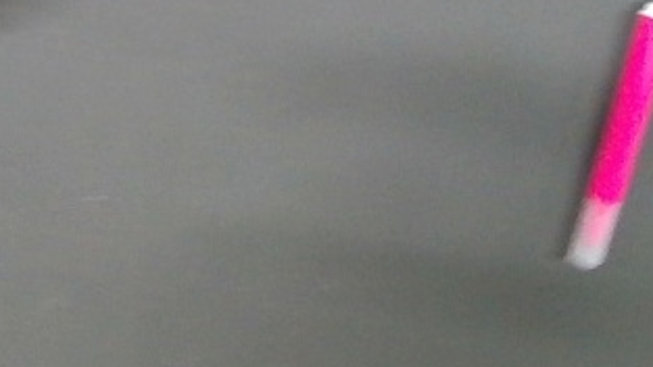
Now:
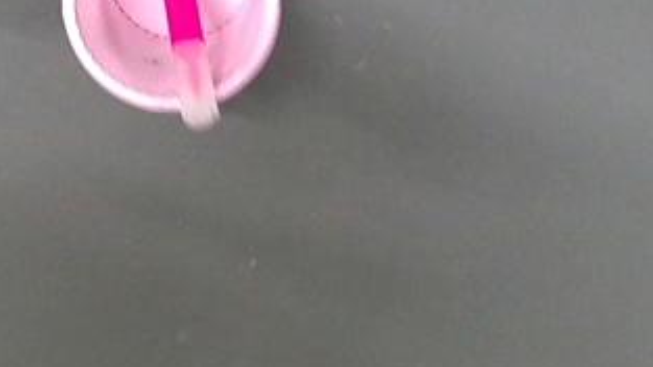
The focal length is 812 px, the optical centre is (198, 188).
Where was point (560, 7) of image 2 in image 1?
out of view
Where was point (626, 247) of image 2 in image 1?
[514, 78]
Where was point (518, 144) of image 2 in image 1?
out of view
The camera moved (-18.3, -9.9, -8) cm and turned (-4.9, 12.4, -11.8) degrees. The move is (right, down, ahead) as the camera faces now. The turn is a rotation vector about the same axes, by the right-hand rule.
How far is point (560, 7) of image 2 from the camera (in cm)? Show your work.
In image 1: out of view, so can't triangulate
Estimated depth ≈ 42.8 cm
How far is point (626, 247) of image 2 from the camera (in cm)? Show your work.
In image 1: (514, 78)
Lens distortion: small
Corrected for the turn = (514, 78) rotated by (4.9, -12.4, 11.8) degrees = (350, 62)
Disparity in x = 350 - 626 = -276 px
Pixels from centre = 350 - 198 = 152 px
Depth = (focal length * move right - pixels from centre * move ahead) / disparity = (812 * (-18.3) - 152 * (-8)) / (-276) = (-14859.6 - (-1216)) / (-276) = -13643.6 / (-276) = 49.4 cm
